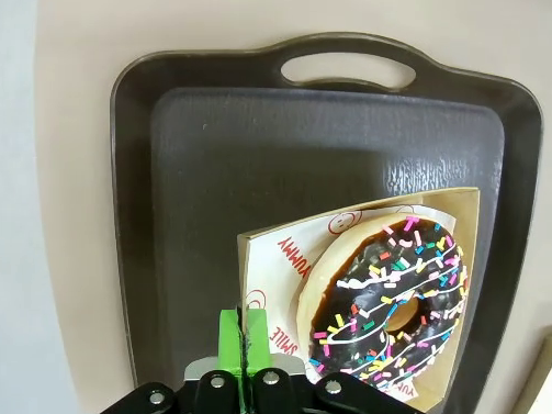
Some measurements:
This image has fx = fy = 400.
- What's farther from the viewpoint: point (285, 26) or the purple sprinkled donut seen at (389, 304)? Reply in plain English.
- Of point (285, 26) and the purple sprinkled donut seen at (389, 304), the one farther from the camera is point (285, 26).
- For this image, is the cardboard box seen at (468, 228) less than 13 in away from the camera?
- Yes.
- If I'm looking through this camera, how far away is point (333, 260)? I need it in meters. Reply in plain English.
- Along the camera's viewing axis, point (333, 260) is 0.156 m out.
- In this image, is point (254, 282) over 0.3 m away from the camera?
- No.
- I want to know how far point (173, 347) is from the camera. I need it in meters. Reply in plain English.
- Seen from the camera, point (173, 347) lies at a depth of 0.283 m.
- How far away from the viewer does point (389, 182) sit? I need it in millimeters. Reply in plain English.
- The camera sees point (389, 182) at a depth of 262 mm.
